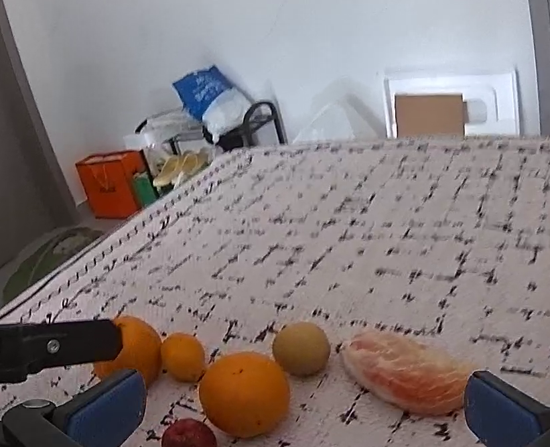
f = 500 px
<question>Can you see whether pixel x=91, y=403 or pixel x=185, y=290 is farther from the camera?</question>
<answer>pixel x=185, y=290</answer>
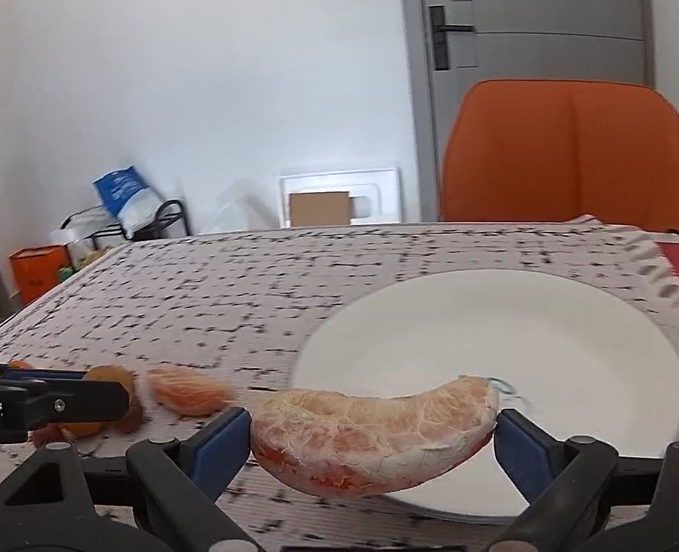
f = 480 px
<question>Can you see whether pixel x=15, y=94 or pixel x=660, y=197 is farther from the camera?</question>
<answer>pixel x=15, y=94</answer>
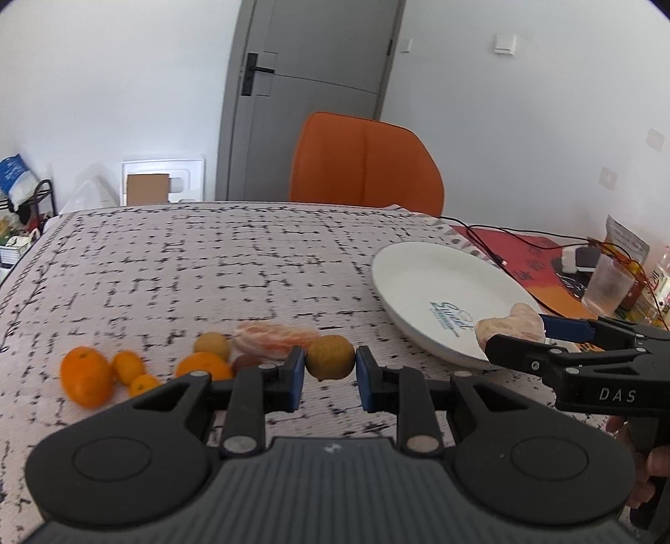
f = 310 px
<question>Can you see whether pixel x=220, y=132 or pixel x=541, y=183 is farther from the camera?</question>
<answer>pixel x=220, y=132</answer>
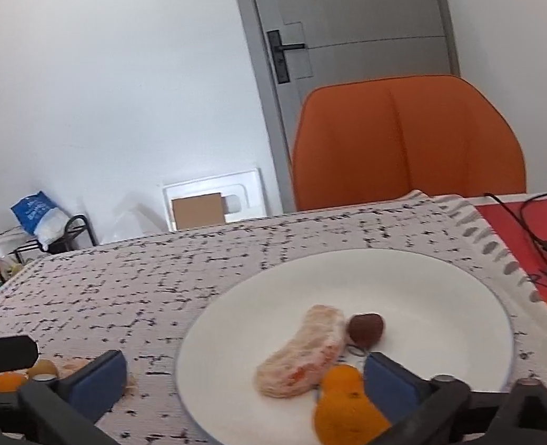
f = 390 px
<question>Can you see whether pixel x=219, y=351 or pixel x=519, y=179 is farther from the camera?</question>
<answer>pixel x=519, y=179</answer>
